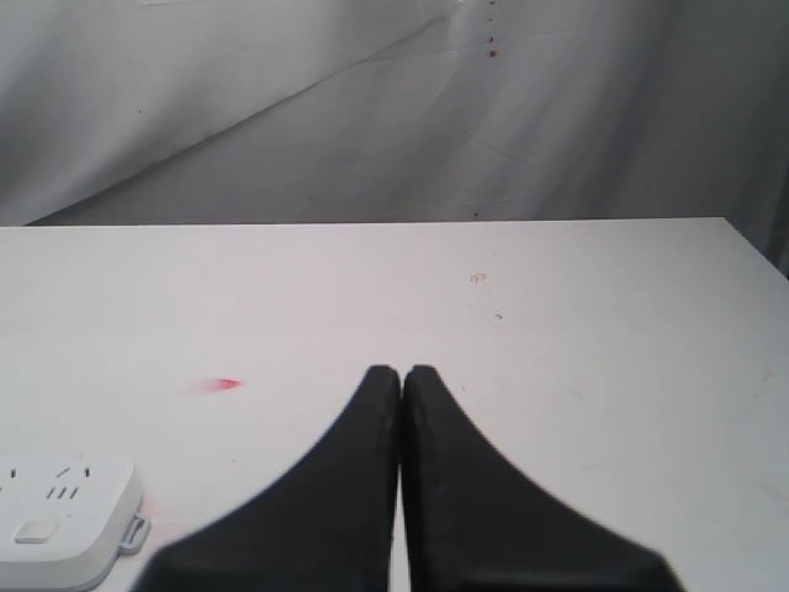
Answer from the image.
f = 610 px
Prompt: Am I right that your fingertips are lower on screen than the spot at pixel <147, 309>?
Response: yes

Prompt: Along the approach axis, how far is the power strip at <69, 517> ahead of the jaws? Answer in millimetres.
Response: 147 millimetres

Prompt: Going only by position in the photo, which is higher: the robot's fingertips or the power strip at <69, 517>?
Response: the robot's fingertips

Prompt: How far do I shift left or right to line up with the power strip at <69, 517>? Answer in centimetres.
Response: 16.2 centimetres left

